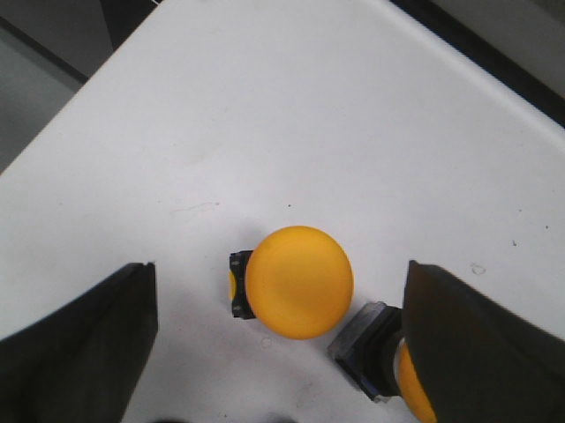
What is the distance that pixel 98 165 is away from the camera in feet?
0.708

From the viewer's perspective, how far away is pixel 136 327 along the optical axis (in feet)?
0.328

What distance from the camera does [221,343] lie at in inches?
8.17

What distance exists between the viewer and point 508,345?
0.075 m

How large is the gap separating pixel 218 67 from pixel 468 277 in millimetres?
185

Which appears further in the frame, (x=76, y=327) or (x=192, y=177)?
(x=192, y=177)

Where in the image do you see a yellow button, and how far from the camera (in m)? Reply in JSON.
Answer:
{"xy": [299, 282], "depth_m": 0.150}

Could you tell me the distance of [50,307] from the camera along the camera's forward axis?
197 millimetres

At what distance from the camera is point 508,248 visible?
259 millimetres

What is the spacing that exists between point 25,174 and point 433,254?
21.5 centimetres

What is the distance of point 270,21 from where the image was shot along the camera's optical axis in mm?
257

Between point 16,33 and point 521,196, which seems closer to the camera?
point 521,196

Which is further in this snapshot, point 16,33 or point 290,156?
point 16,33

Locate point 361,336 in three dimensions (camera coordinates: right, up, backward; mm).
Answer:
(36, -66, -198)

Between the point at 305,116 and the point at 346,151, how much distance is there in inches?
1.22

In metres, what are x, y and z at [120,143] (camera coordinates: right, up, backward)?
(-0.083, 0.025, -0.221)

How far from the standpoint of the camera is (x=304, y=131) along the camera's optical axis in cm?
24.6

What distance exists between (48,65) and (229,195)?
35.51 inches
